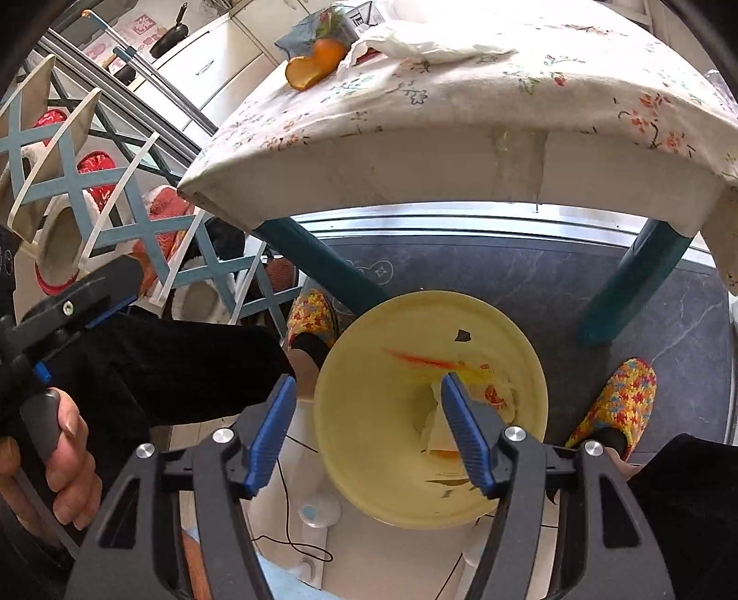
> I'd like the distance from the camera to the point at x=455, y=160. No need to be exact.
5 in
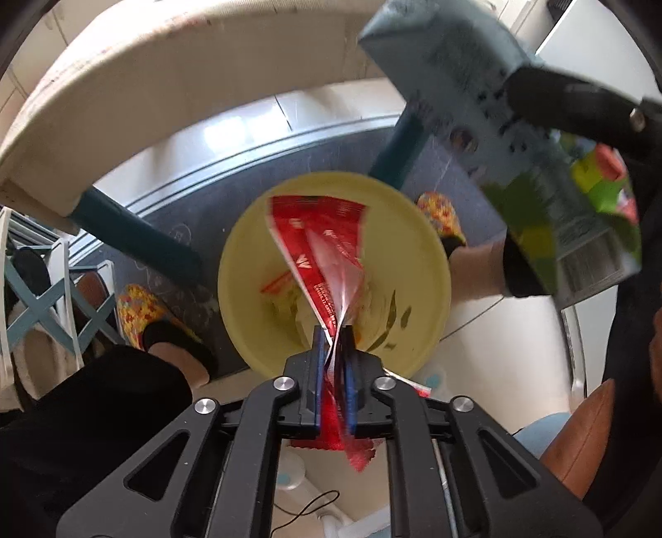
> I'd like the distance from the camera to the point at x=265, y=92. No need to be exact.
6 in
